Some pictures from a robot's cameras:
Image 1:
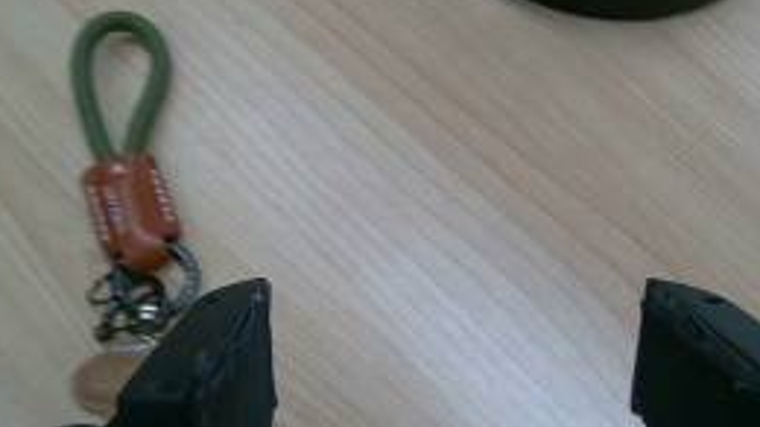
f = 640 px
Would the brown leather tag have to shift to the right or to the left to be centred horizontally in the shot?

right

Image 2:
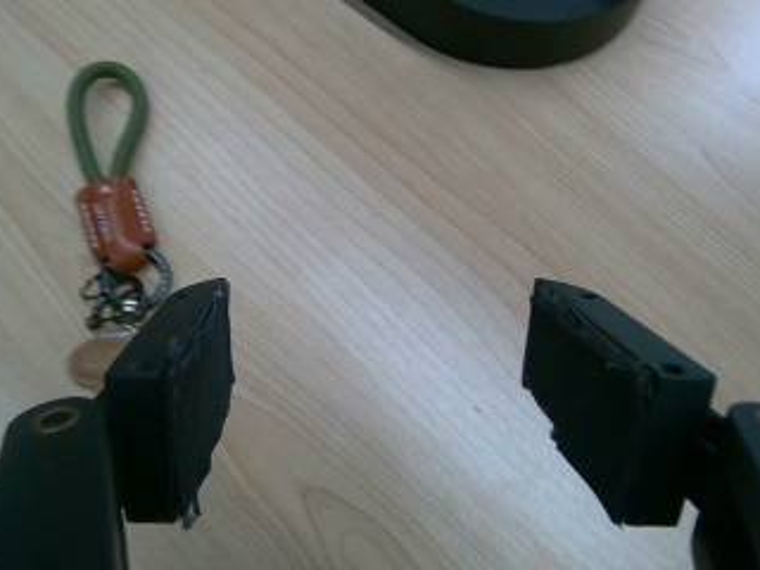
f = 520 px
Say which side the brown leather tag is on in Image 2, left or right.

left

